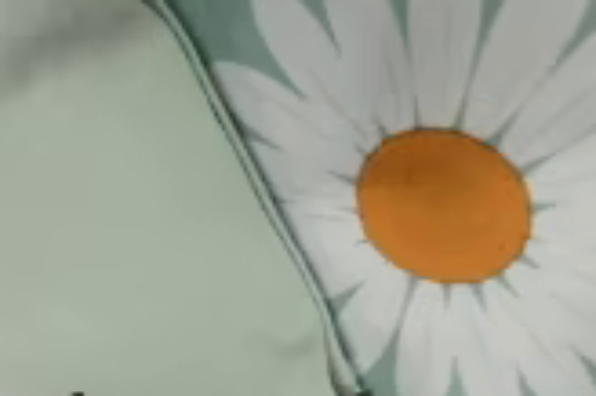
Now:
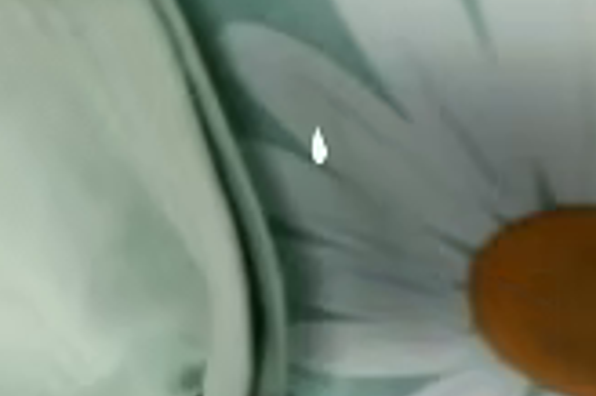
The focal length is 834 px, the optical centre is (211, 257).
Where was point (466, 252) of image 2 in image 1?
[351, 182]
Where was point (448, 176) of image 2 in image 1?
[333, 132]
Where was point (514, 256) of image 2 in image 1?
[376, 178]
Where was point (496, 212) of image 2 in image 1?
[360, 149]
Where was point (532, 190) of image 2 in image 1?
[375, 131]
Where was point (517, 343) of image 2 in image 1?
[393, 243]
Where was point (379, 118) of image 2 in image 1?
[294, 104]
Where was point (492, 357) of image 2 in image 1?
[384, 261]
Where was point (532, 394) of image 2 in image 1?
[411, 284]
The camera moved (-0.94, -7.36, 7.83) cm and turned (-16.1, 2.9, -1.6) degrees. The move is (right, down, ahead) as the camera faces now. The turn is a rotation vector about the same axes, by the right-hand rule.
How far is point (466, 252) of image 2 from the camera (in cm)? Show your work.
Match in image 1: (351, 182)
Lens distortion: small
Without the rotation = (351, 182) rotated by (16.1, -2.9, 1.6) degrees = (321, -62)
Parallax in y = -62 - 252 = -314 px
Pixels from centre = -62 - 257 = -319 px
Depth = (focal length · move down - pixels from centre · move ahead) / parallax = (834 · (-7.36) - (-319) · 7.83) / (-314) = (-6138.24 - (-2497.77)) / (-314) = -3640.47 / (-314) = 11.6 cm
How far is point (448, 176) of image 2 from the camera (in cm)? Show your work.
Match in image 1: (333, 132)
Lens distortion: small
Without the rotation = (333, 132) rotated by (16.1, -2.9, 1.6) degrees = (306, -120)
Parallax in y = -120 - 176 = -296 px
Pixels from centre = -120 - 257 = -377 px
Depth = (focal length · move down - pixels from centre · move ahead) / parallax = (834 · (-7.36) - (-377) · 7.83) / (-296) = (-6138.24 - (-2951.91)) / (-296) = -3186.33 / (-296) = 10.8 cm
